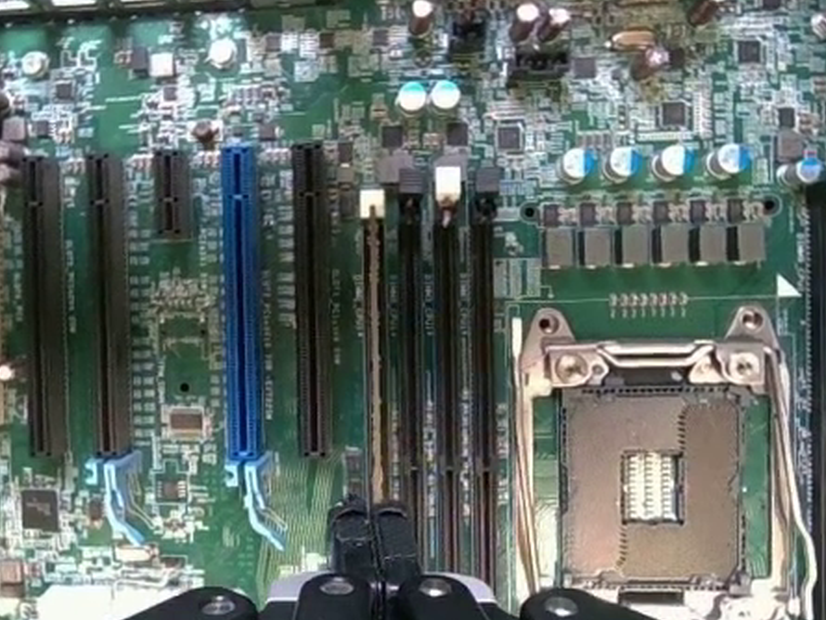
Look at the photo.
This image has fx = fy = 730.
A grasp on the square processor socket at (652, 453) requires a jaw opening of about 0.05 m.
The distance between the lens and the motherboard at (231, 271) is 0.21 m.
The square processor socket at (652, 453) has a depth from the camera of 0.21 m.
